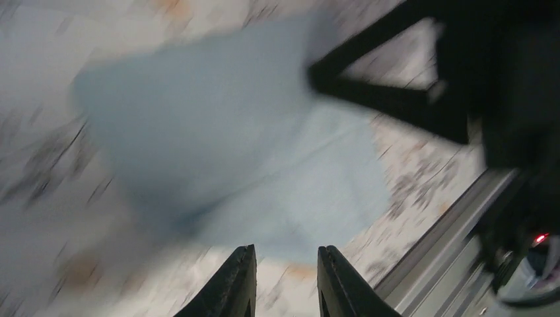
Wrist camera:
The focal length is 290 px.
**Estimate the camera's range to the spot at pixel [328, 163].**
16.8 centimetres

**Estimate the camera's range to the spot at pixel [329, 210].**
17.0 centimetres

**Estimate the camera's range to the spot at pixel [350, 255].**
18.0 centimetres

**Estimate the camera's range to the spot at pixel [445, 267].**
22.9 centimetres

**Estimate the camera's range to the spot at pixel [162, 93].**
12.1 centimetres

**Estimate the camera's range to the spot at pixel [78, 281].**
10.7 centimetres

